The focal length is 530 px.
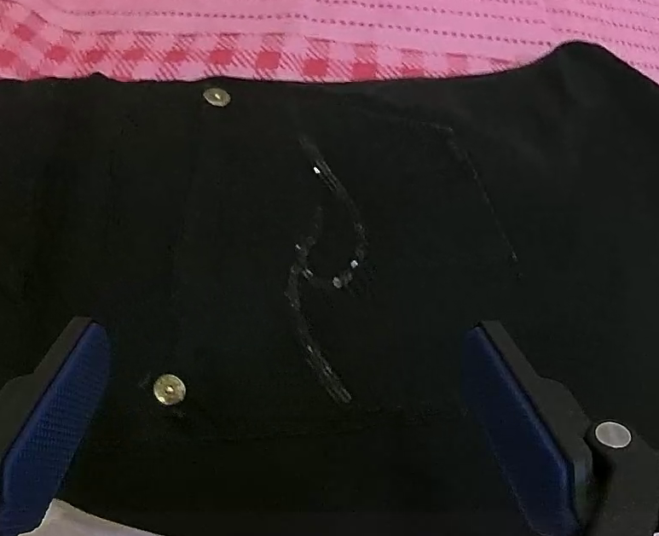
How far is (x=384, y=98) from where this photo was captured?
0.699 ft

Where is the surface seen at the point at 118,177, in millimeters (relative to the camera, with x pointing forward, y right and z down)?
(173, -75, -31)

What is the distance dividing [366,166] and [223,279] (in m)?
0.07

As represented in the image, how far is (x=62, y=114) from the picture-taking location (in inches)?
6.94

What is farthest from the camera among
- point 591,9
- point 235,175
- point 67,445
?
point 591,9

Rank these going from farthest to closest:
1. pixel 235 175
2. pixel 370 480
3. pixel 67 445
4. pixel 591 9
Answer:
pixel 591 9 > pixel 235 175 > pixel 370 480 > pixel 67 445

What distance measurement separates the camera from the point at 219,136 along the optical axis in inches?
7.27

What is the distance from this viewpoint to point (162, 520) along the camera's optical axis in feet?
0.49

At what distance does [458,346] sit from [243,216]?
8.7 centimetres

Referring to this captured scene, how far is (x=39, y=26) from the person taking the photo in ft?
0.84

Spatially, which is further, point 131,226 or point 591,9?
point 591,9

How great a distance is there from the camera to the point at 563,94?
0.747 ft

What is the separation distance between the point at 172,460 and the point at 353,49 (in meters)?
0.22

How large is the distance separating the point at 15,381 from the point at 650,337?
0.21m

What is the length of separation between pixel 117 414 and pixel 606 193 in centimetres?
21.0

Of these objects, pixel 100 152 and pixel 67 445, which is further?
pixel 100 152

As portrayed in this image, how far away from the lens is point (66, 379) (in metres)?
0.09

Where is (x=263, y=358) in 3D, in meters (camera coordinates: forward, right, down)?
(0.167, -0.021, 0.030)

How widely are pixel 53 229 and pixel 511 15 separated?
282mm

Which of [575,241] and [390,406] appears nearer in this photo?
[390,406]

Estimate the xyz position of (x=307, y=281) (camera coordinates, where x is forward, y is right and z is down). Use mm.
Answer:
(177, -7, 4)

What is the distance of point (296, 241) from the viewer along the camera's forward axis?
180 mm

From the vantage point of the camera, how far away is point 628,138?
0.22 meters
